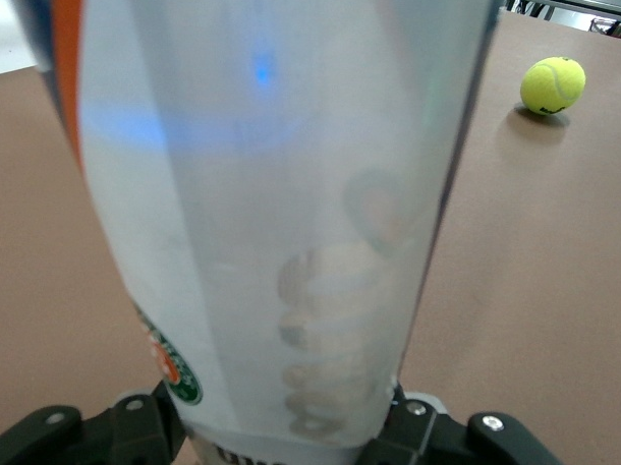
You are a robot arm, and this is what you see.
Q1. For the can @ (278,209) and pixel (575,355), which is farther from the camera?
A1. Pixel (575,355) is the farther one.

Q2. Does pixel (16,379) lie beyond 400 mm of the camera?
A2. no

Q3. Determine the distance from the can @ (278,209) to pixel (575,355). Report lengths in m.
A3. Somewhere around 0.251 m.

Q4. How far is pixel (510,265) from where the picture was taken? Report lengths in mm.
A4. I'd estimate 288 mm.

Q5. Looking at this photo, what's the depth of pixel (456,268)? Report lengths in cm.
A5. It's about 28.1 cm away.

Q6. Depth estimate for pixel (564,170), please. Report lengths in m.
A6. It's 0.399 m away.

